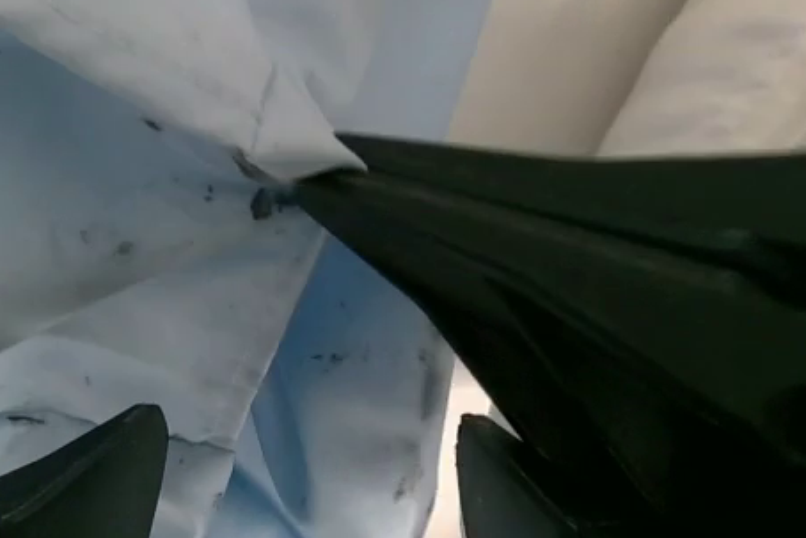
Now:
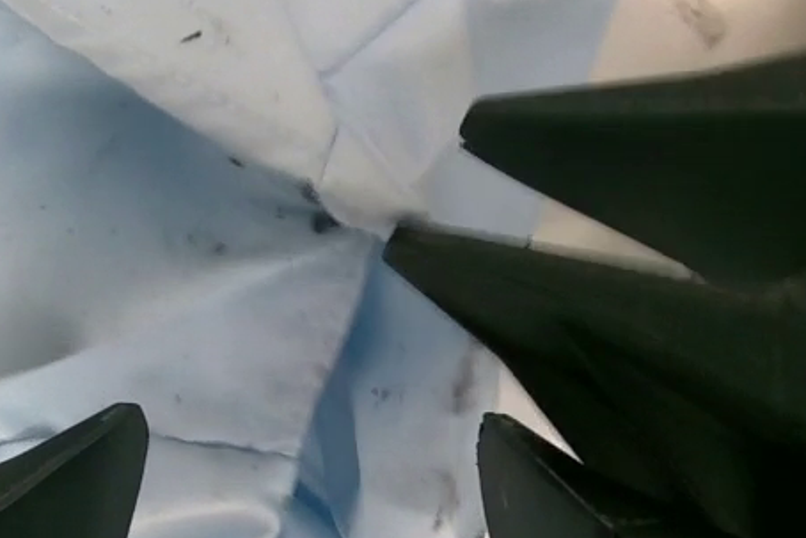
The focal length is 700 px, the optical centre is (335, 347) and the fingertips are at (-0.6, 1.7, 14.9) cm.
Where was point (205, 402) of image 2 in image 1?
[122, 388]
